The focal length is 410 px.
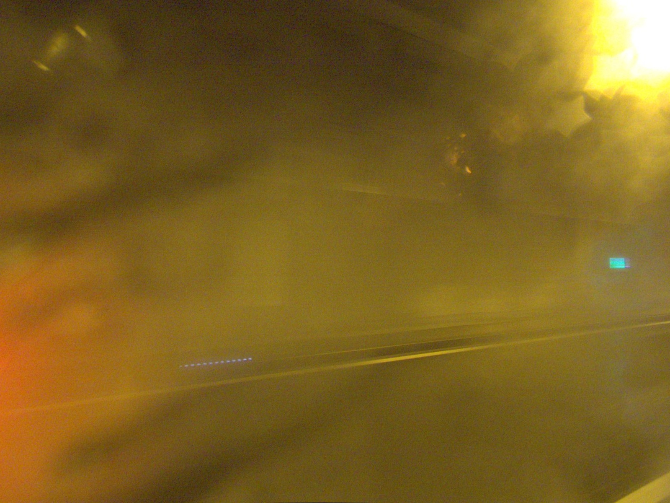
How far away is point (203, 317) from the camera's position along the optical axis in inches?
254

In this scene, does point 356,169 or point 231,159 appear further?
point 356,169

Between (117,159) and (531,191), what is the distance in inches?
335

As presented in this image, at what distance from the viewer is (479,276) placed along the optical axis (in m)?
9.57

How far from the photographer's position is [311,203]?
726 centimetres

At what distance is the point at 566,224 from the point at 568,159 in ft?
5.52

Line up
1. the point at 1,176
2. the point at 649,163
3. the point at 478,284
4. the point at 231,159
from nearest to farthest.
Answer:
the point at 1,176 → the point at 231,159 → the point at 478,284 → the point at 649,163

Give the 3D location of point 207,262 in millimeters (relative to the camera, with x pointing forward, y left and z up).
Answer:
(6592, 2054, -169)

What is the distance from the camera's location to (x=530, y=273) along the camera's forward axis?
1066 centimetres

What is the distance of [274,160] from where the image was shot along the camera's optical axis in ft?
22.4

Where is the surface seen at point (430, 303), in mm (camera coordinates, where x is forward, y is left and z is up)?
(8610, -1977, -1041)

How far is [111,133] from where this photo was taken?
5.49 m

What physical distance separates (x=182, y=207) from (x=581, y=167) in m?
10.7

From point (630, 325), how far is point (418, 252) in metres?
5.47

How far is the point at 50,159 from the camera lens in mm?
5182

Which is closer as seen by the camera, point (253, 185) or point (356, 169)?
point (253, 185)

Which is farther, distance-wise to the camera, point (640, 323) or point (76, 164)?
point (640, 323)

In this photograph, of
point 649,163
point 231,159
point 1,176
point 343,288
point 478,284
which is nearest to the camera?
point 1,176

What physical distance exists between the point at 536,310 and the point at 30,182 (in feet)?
35.0

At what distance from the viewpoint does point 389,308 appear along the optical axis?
8030 millimetres

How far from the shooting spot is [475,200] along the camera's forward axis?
9524 mm

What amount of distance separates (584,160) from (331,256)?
8350mm

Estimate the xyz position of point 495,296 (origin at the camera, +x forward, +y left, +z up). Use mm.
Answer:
(9743, -3729, -998)
